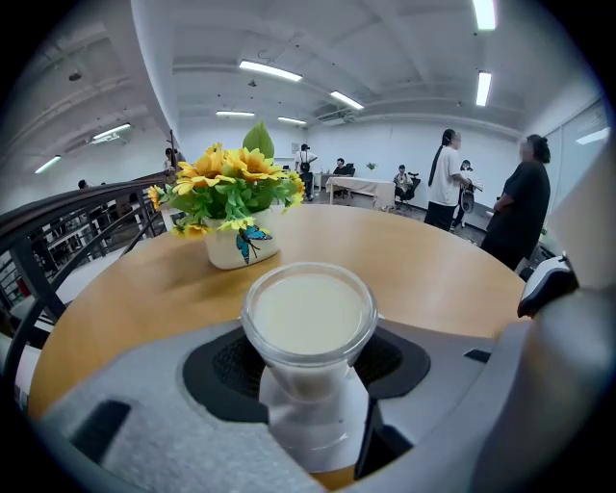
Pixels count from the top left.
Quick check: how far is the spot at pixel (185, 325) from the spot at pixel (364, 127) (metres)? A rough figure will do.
About 6.0 m.

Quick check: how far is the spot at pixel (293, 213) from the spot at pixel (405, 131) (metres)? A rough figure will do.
About 5.2 m.

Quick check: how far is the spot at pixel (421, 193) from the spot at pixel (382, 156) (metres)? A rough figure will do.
About 1.7 m.

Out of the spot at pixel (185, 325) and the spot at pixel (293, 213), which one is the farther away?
The spot at pixel (293, 213).

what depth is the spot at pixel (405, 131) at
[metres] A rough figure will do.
About 3.2 m.

